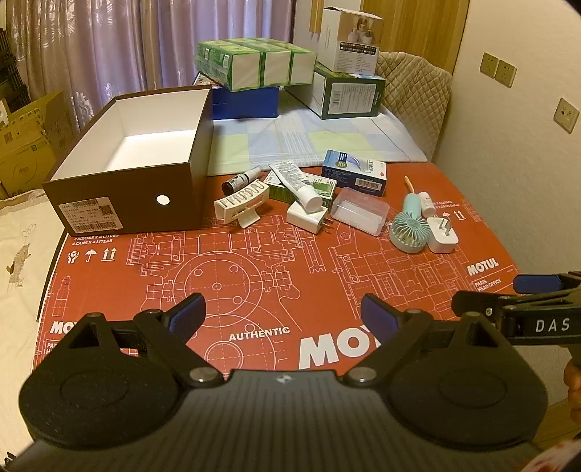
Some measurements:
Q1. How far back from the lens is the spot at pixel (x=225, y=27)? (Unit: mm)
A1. I'd say 1224 mm.

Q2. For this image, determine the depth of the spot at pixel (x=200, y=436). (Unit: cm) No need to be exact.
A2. Looks like 4 cm.

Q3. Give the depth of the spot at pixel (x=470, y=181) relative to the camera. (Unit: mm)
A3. 926 mm or so.

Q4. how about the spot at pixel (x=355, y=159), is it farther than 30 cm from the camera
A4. yes

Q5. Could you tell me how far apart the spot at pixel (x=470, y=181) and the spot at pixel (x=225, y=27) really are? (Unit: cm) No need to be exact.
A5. It comes to 151 cm.

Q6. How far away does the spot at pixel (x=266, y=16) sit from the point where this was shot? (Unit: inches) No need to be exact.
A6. The depth is 49 in.

